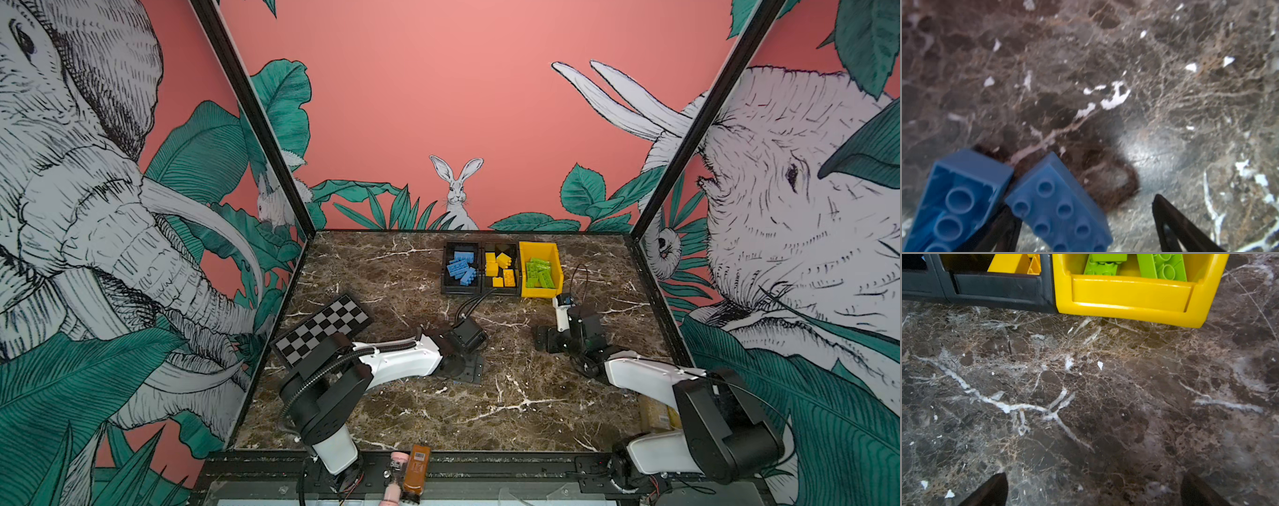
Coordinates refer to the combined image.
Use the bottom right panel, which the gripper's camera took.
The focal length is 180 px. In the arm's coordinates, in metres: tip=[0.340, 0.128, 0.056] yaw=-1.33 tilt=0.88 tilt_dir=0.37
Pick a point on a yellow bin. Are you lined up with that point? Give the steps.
Yellow bin: pixel (1131, 293)
Where the gripper would land, going straight down: (1100, 476)
Error right in the image ≈ 0.033 m
Error up in the image ≈ 0.122 m
Image right, in the arm's axes = (cos(yaw), sin(yaw)) = (cos(-1.33), sin(-1.33)) = (0.238, -0.971)
Image up, in the arm's axes = (-sin(yaw), cos(yaw)) = (0.971, 0.238)
Move = error right × image right + error up × image up = 0.033 × (0.238, -0.971) + 0.122 × (0.971, 0.238) = (0.126, -0.003) m
Target = tip + move = (0.340, 0.128) + (0.126, -0.003) = (0.466, 0.125) m
Length of the move = √(0.126² + (-0.003)²) = 0.126 m
Lined up (within 0.02 m)? 0.126 ≥ 0.02, so no
